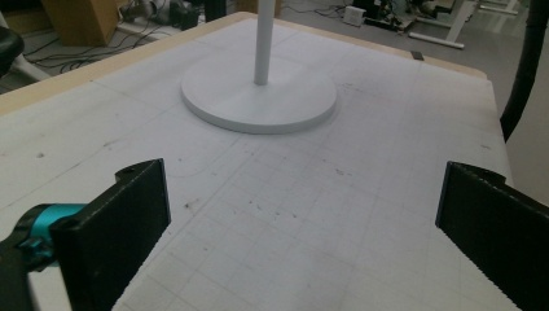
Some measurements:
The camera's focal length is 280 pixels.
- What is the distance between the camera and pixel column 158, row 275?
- 18.1 cm
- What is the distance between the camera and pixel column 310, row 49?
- 54.0 cm
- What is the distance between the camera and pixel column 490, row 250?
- 6.5 cm
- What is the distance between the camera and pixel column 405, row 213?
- 24.5 cm
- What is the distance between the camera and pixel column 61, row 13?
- 179.4 cm
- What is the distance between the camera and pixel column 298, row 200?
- 24.5 cm
